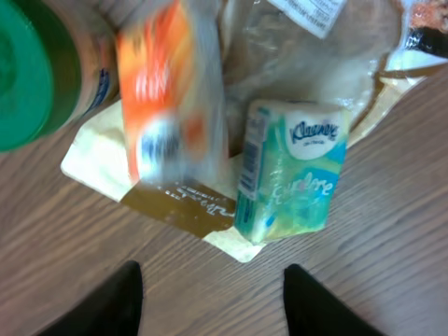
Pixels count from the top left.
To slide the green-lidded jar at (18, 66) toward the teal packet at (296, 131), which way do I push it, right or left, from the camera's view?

Right.

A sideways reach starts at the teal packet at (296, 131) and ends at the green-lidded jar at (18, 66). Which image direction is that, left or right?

Left.

